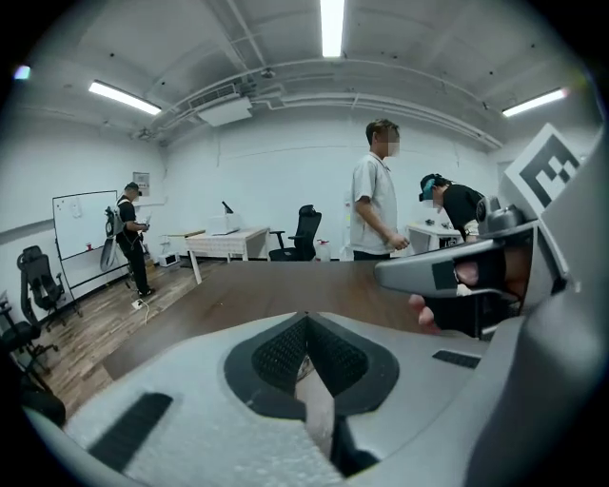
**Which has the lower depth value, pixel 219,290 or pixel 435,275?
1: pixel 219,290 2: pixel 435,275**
2

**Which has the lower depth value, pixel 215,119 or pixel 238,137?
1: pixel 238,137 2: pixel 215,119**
2

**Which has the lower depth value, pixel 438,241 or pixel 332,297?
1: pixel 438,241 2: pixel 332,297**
2

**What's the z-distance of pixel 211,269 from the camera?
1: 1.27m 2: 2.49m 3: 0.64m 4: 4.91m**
2

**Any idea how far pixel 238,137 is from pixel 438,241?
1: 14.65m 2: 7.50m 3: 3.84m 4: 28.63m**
3

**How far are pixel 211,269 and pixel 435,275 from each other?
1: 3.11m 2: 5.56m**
1

